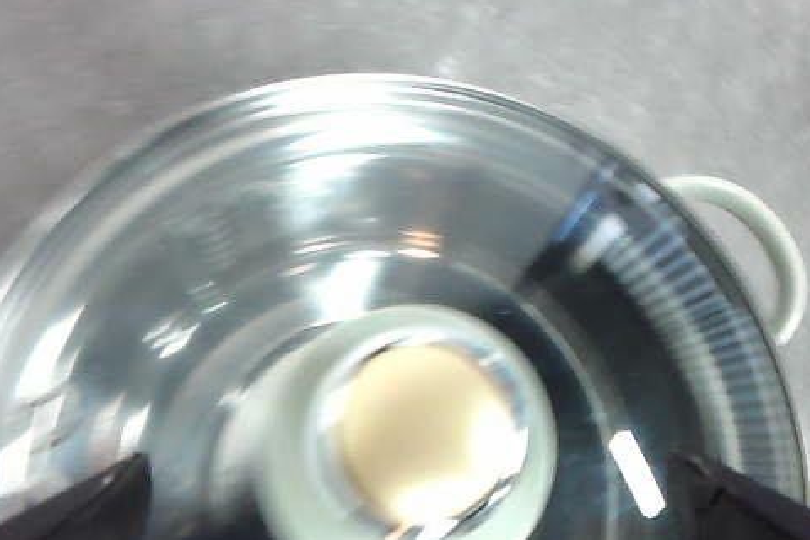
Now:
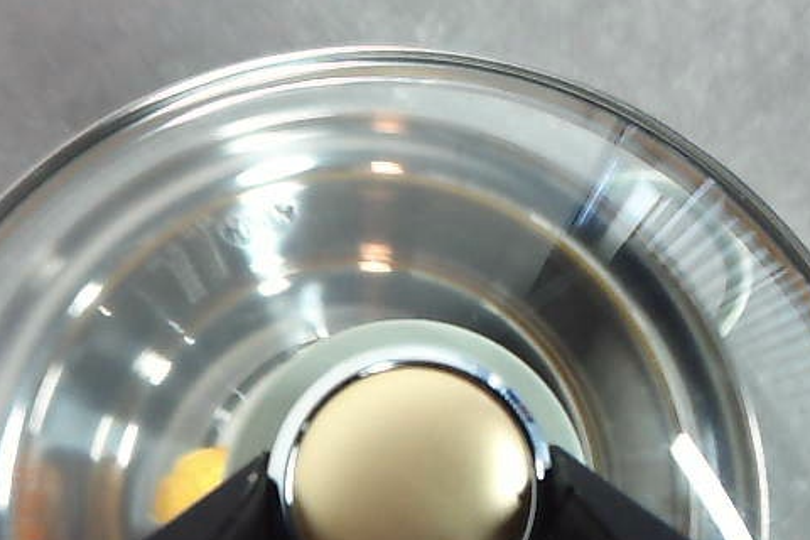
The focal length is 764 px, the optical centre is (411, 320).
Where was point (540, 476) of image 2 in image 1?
moved
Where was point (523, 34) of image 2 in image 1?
[575, 23]
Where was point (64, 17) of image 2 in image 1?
out of view
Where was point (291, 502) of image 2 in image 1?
moved
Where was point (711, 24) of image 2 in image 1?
[766, 31]
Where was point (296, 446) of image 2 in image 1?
moved
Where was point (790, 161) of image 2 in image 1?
out of view
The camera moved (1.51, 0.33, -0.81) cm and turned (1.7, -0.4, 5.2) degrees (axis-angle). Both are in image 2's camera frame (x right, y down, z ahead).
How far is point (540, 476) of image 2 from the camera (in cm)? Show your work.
Same point in image 1: it moved, so can't triangulate
Estimated depth ≈ 11.7 cm
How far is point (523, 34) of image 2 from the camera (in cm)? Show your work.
Same point in image 1: (575, 23)
Lens distortion: small
With the camera's turn undone = (575, 23) rotated by (-1.7, 0.4, -5.2) degrees = (552, 35)
Disparity in x = 552 − 523 = 29 px
Pixels from centre = 552 − 411 = 141 px
Depth = (focal length × move right − pixels from centre × move ahead) / disparity = (764 × 1.51 − 141 × (-0.81)) / 29 = (1153.64 − (-114.21)) / 29 = 1267.85 / 29 = 43.7 cm
